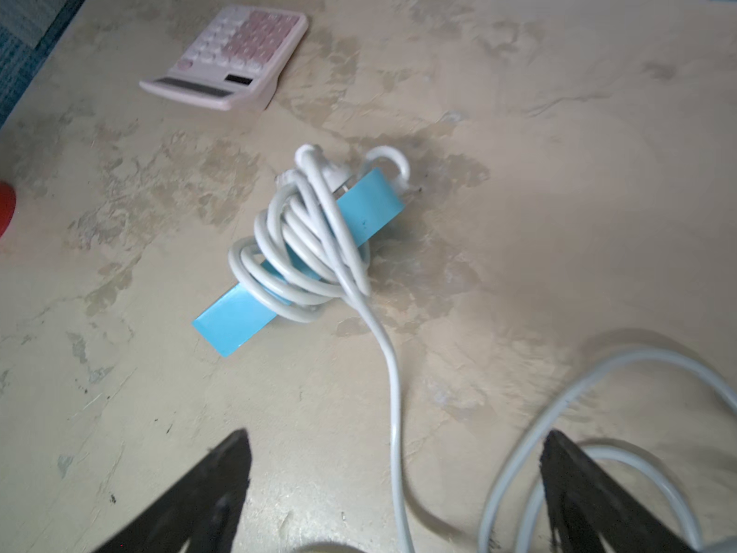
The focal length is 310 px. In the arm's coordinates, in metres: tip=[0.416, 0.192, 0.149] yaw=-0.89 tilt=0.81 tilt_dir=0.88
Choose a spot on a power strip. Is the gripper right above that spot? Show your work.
Power strip: pixel (234, 323)
Where the gripper would land: (438, 418)
Gap right in the picture ≈ -0.127 m
Gap up in the picture ≈ 0.056 m
Picture right, in the arm's axes = (cos(yaw), sin(yaw)) = (cos(-0.89), sin(-0.89)) = (0.629, -0.777)
Picture up, in the arm's axes = (-sin(yaw), cos(yaw)) = (0.777, 0.629)
Move = gap right × picture right + gap up × picture up = -0.127 × (0.629, -0.777) + 0.056 × (0.777, 0.629) = (-0.036, 0.134) m
Goal = tip + move = (0.416, 0.192) + (-0.036, 0.134) = (0.380, 0.326) m
Distance to move = √((-0.036)² + 0.134²) = 0.139 m
Lined up (within 0.02 m)? 0.139 ≥ 0.02, so no
